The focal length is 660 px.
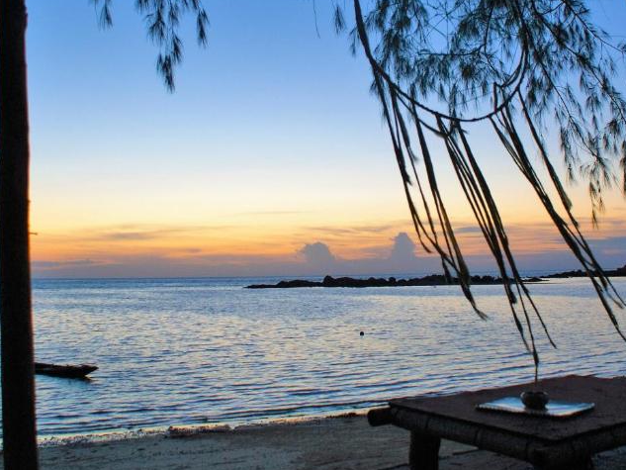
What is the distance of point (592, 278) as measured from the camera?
4.76 feet

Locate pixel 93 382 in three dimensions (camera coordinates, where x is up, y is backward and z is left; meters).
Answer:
(-3.69, -16.76, 5.51)

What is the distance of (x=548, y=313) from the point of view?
136 feet

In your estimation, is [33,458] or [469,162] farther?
[33,458]

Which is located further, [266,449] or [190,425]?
[190,425]

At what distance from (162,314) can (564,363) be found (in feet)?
116

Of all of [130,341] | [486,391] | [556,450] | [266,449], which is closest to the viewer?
[556,450]

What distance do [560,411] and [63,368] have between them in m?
15.6

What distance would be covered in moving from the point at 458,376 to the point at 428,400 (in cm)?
1262

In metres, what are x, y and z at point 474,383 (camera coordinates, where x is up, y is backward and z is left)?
(-3.21, -14.49, -3.49)

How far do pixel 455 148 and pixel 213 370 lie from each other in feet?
58.6

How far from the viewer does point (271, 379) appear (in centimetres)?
1665

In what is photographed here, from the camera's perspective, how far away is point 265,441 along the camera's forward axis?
8636 mm

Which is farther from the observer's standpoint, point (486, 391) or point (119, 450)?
point (119, 450)

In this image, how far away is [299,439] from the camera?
28.2 ft

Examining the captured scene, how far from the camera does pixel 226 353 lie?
898 inches

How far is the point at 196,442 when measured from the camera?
8896mm

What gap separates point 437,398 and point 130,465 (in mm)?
4907

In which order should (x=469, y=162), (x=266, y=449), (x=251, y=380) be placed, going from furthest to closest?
(x=251, y=380) → (x=266, y=449) → (x=469, y=162)

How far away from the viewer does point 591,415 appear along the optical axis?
3.27 meters

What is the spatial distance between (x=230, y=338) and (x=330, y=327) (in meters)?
7.33

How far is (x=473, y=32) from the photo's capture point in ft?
12.3

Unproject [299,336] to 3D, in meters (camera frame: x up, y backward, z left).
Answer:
(-4.40, -28.85, 0.60)
